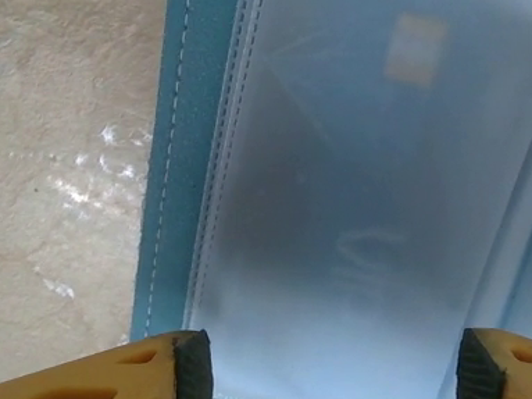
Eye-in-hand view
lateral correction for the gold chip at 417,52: right
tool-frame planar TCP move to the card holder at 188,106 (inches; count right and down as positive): [-1.1, -1.4]
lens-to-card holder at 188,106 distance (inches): 4.0
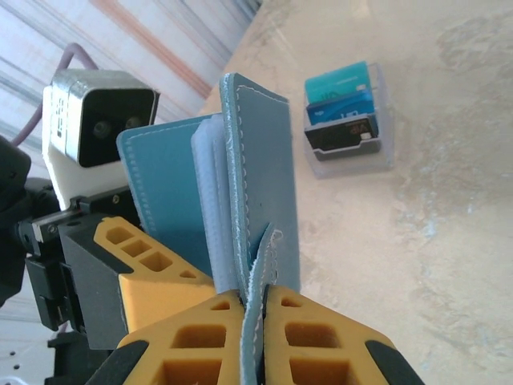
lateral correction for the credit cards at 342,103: right
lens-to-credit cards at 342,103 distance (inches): 16.0
